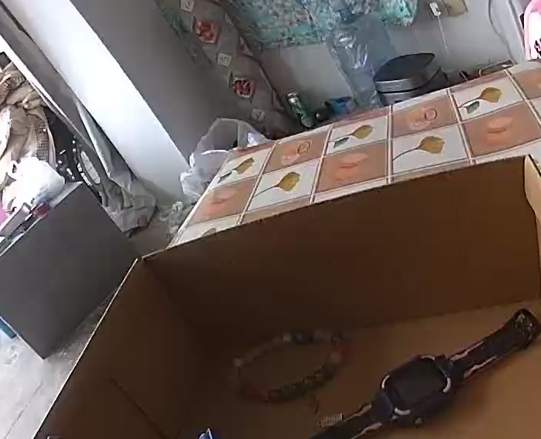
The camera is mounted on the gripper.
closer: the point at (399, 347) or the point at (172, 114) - the point at (399, 347)
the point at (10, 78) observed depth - 6ft
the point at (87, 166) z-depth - 7ft
